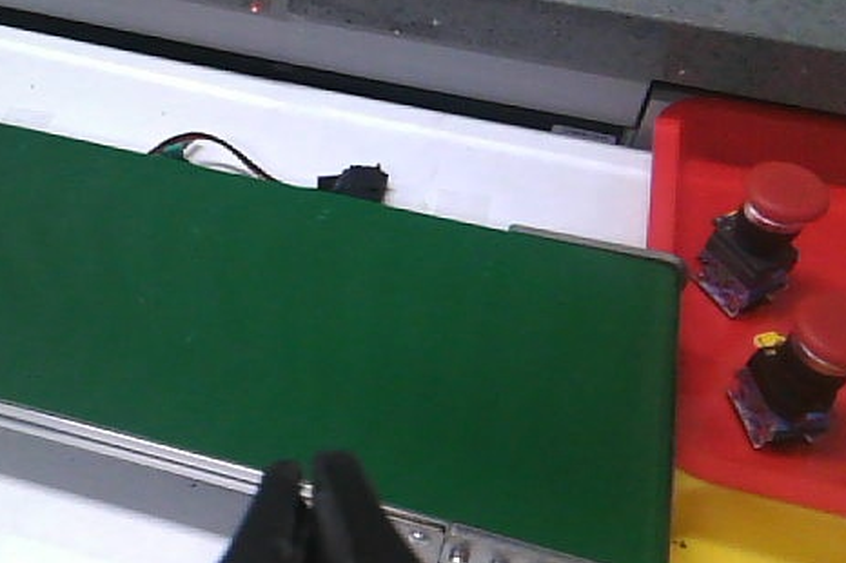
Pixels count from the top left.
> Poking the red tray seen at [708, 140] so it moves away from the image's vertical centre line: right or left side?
Left
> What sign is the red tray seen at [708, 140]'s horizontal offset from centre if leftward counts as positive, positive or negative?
Negative
